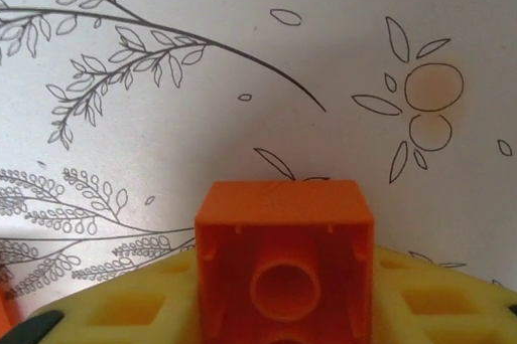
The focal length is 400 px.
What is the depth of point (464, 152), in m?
0.088
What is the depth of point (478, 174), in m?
0.089
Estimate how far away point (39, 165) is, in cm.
9.3
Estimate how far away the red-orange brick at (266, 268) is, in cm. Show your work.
True span ≈ 3.2 cm
Edge pixels: (198, 268), (372, 268)
Apparent span = 372 − 198 = 174 px
Distance from the camera = focal length × true span ÷ apparent span = 400 × 3.2 ÷ 174 = 7.4 cm
